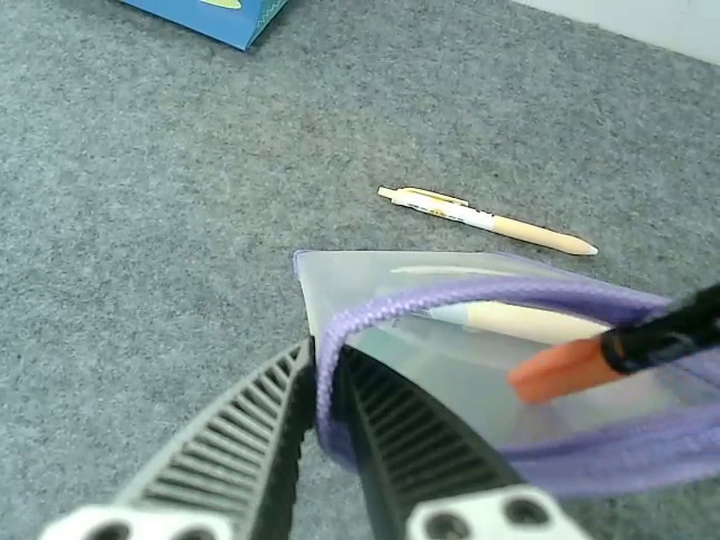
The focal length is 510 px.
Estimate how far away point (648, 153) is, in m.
0.365
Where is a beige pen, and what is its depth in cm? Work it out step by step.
Position in the image: (484, 219)
Opposite edges: (379, 188), (596, 250)
Apparent size = sqrt((596 - 379)^2 + (250 - 188)^2) = 226 px
Real size ≈ 14.5 cm
Depth = focal length * real size / apparent size = 510 * 14.5 / 226 = 32.7 cm
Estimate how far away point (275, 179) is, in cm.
33.5
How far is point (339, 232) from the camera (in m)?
0.322
